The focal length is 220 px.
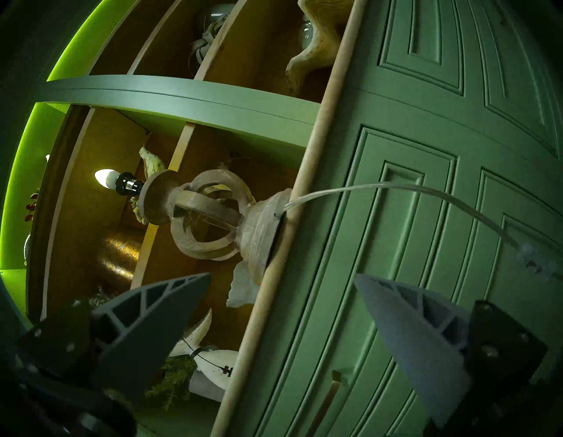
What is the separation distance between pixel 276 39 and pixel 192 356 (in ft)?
3.618

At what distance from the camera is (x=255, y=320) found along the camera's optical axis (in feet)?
0.808

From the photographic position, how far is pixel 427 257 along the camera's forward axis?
25.1 centimetres

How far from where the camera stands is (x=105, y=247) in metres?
0.582

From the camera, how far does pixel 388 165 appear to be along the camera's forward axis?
0.266 m

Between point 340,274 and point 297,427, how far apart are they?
232 mm

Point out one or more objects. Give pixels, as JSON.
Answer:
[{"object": "switch", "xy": [536, 265]}]

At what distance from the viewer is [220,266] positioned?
0.701 m

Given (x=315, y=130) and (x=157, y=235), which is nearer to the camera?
(x=315, y=130)

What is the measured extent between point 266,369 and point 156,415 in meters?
0.573

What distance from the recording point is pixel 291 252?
27.0 cm

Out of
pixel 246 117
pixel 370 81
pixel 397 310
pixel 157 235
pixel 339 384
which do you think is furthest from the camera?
pixel 157 235

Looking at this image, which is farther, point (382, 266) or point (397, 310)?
point (382, 266)

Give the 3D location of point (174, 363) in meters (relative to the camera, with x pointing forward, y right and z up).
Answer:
(0.487, -0.272, -0.368)

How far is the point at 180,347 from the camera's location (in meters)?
0.457

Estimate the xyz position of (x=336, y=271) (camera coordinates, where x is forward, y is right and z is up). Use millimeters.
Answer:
(263, 70, -65)

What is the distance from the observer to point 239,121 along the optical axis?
1.450ft

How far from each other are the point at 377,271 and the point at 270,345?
0.544 feet
